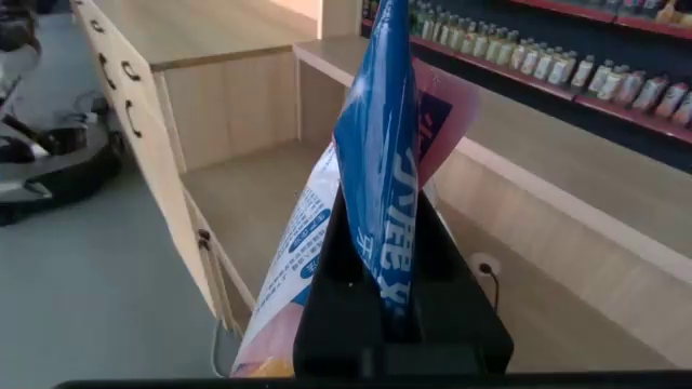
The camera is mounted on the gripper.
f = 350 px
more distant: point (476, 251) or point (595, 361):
point (476, 251)
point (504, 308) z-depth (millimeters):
571
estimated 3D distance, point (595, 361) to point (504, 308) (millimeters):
137
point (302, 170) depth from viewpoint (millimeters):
791
